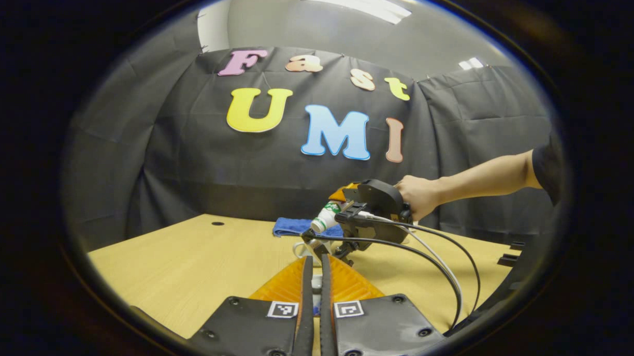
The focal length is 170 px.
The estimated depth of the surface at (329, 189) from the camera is 84.8 centimeters.
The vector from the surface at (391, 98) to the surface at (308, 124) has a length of 73.1 centimeters.
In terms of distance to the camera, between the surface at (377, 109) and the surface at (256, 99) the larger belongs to the surface at (377, 109).
